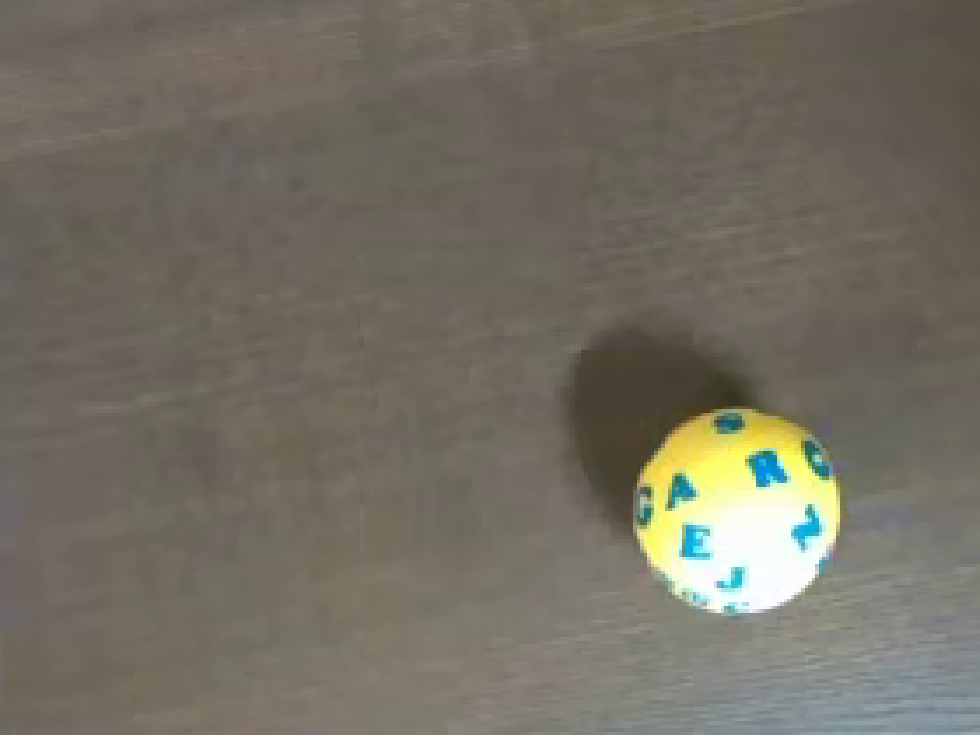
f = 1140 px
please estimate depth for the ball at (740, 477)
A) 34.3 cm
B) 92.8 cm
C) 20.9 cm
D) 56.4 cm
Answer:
A
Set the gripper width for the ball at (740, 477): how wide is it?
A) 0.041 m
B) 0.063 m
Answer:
B
